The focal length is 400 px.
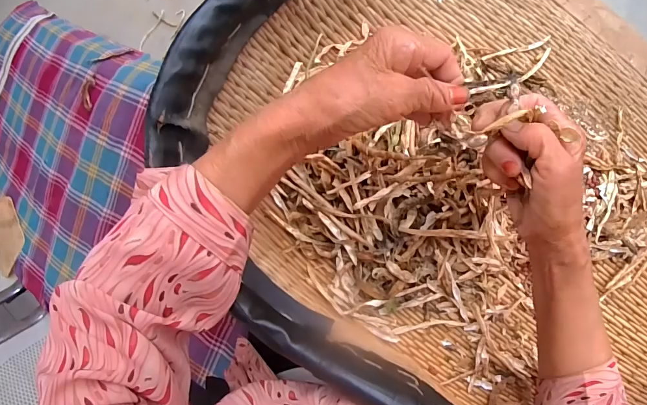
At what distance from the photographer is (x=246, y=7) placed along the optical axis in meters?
0.314

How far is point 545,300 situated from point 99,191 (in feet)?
2.042

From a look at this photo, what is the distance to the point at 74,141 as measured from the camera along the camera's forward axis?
591 millimetres

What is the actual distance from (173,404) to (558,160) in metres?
0.291

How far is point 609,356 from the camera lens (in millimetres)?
244

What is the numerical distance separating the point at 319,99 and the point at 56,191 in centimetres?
63.4

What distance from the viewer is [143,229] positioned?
0.224 m

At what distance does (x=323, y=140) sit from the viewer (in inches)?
9.30

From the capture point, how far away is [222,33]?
31.0cm

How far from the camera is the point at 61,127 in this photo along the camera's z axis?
1.970 ft

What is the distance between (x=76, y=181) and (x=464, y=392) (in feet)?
2.127

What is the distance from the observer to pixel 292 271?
1.313 ft

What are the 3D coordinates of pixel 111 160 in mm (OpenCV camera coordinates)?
(-331, -63, 554)

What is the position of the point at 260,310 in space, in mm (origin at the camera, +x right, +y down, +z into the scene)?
(-48, 77, 283)

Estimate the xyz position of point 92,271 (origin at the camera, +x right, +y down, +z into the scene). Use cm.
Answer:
(-14.8, 4.1, 21.9)

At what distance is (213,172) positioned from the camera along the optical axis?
228mm

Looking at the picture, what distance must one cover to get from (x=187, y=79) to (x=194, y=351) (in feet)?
1.336
